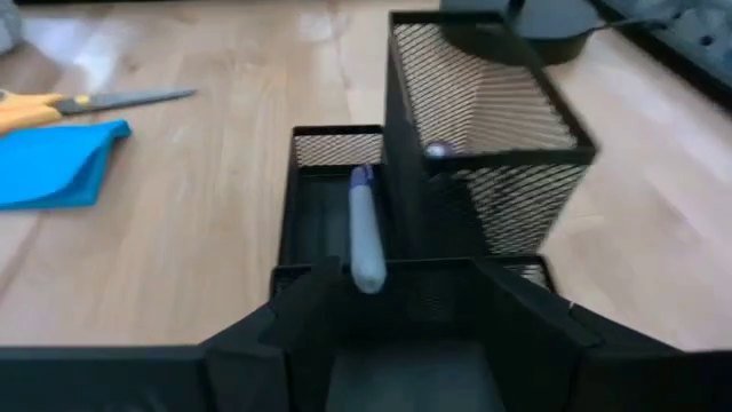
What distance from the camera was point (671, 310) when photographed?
7.17 inches

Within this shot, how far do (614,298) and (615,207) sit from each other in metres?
0.07

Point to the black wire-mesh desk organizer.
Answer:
(458, 172)

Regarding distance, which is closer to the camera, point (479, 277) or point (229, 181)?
point (479, 277)

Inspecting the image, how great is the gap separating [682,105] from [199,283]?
0.38 metres

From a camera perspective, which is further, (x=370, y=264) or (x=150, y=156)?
(x=150, y=156)

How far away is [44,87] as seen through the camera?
296mm

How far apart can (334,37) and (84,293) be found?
0.30 meters

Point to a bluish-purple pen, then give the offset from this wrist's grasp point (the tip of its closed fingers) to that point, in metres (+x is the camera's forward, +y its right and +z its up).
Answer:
(364,230), offset (0.026, -0.012, 0.010)

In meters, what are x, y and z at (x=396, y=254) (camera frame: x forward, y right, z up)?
(0.183, 0.014, -0.023)

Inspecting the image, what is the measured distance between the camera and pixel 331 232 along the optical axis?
203 millimetres

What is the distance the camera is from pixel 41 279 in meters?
0.18

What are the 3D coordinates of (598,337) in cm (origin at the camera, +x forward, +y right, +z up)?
(6.1, 3.8, -2.1)

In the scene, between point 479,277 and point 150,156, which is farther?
point 150,156

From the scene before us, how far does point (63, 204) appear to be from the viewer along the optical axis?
0.703 ft

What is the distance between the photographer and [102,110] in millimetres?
280

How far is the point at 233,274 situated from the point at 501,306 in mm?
147

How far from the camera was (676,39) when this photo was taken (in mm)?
342

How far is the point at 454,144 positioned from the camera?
0.22 meters
